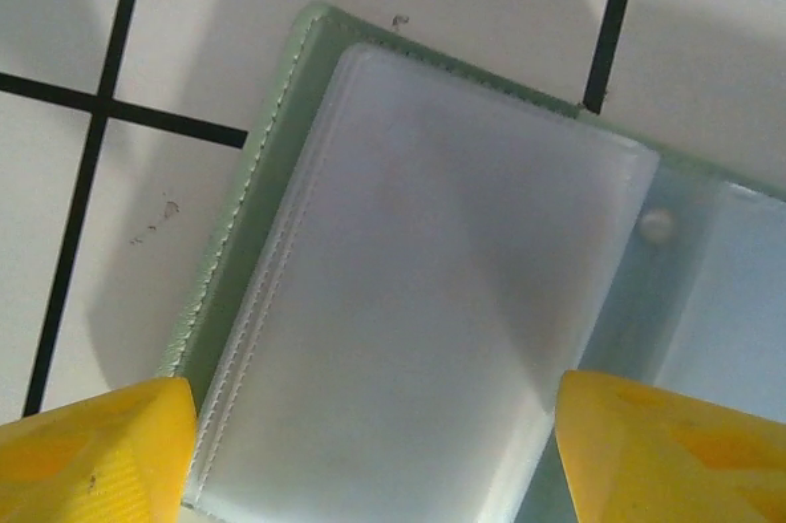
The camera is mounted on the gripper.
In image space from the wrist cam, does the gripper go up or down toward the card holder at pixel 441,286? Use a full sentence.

In the wrist camera frame, the gripper points at the card holder at pixel 441,286 by going up.

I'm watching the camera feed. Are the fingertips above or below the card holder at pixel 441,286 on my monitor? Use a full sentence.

The fingertips appear below the card holder at pixel 441,286 in the camera image.

